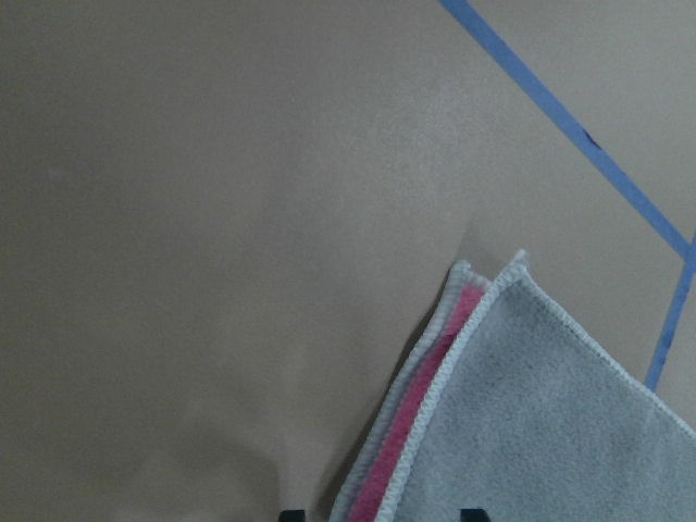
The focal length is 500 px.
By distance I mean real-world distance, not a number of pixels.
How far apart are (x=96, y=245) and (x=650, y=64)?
0.270 metres

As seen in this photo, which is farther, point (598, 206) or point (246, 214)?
point (598, 206)

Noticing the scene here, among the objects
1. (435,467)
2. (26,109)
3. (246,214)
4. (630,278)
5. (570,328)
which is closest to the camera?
(26,109)

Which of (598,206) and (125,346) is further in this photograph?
(598,206)

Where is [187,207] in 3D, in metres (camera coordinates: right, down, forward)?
(-0.048, -0.017, 0.153)

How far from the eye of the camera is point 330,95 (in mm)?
174

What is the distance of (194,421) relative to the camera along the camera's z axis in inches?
6.04

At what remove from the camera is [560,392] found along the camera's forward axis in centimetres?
21.5

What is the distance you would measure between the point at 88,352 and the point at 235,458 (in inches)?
2.17

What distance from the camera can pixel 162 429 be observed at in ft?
0.490

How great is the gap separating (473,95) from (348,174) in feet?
0.220

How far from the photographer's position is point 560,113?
225 millimetres

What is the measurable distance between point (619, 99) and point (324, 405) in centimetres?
20.2

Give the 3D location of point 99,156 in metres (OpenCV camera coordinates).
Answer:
(-0.070, -0.030, 0.142)

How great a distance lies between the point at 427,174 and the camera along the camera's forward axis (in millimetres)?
192

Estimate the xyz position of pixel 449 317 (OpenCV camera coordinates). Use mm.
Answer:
(38, 20, 187)

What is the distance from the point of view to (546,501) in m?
0.211

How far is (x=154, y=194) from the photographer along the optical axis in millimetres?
148

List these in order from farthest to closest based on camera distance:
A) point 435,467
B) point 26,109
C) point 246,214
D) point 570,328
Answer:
point 570,328
point 435,467
point 246,214
point 26,109

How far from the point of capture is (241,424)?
0.160 m

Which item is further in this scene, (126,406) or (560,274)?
(560,274)

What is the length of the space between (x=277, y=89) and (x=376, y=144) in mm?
40

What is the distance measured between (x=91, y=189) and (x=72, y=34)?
0.043 meters
